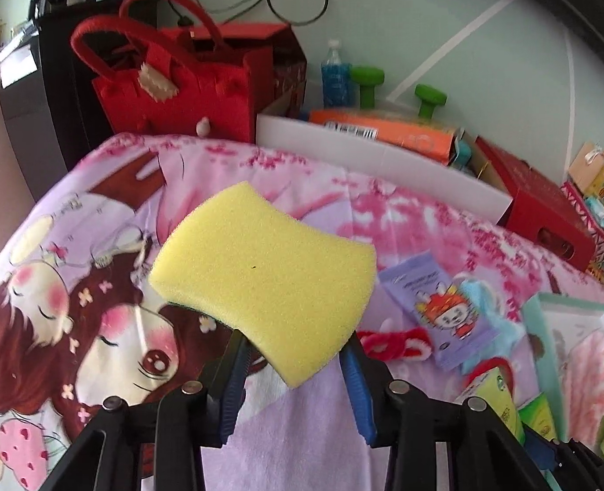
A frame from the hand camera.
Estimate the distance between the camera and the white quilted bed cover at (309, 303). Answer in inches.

not in view

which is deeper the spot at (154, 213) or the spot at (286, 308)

spot at (154, 213)

